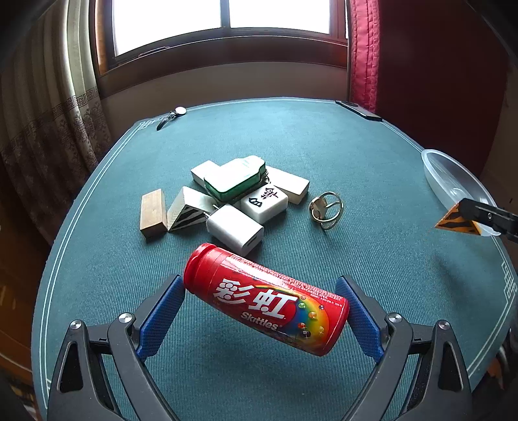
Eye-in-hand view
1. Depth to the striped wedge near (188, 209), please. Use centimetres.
18.3 cm.
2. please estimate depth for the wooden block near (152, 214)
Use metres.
0.193 m.
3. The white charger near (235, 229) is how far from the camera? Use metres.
0.168 m.
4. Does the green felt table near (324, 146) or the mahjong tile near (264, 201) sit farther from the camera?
The green felt table.
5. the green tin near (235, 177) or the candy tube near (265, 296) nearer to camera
The candy tube.
